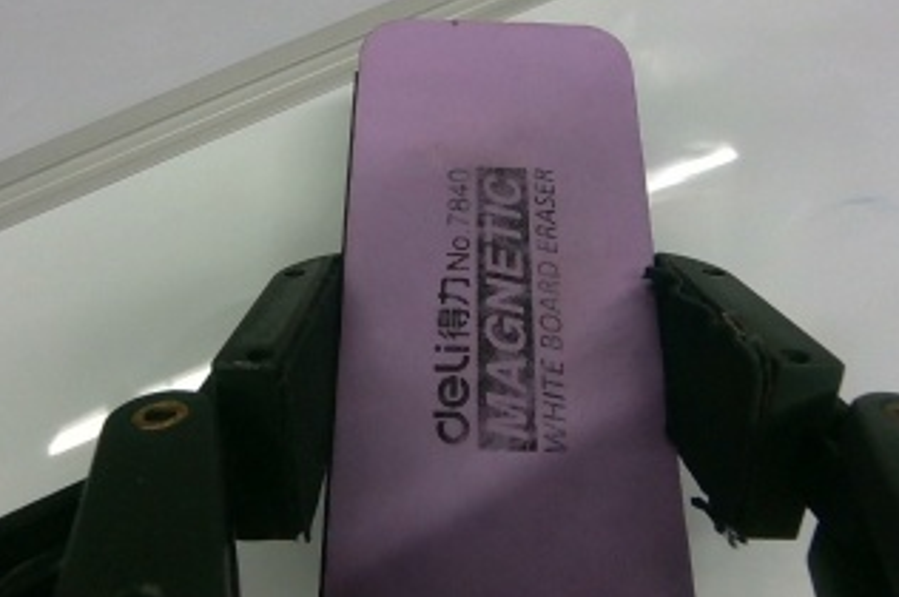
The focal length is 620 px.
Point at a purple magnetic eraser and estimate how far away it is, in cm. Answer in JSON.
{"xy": [507, 518], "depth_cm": 7.7}
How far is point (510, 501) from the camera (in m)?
0.077
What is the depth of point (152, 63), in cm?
16.6
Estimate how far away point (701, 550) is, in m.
0.108
